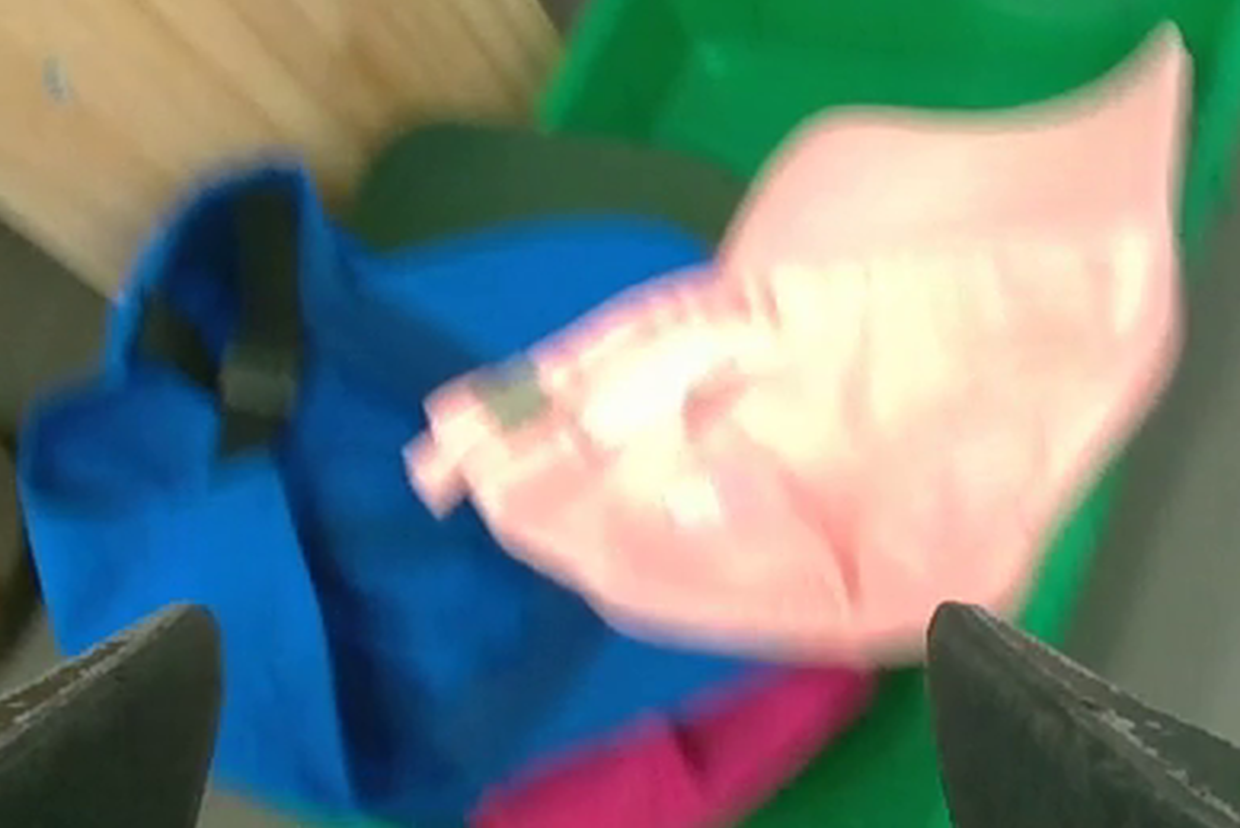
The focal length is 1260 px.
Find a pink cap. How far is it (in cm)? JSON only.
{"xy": [893, 388], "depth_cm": 40.4}
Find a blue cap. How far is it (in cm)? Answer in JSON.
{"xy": [317, 516], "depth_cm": 38.3}
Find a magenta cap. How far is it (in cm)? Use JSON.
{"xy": [653, 788], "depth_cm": 35.1}
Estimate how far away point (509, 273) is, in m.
0.410
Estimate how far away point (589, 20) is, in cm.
49.7
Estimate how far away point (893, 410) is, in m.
0.402
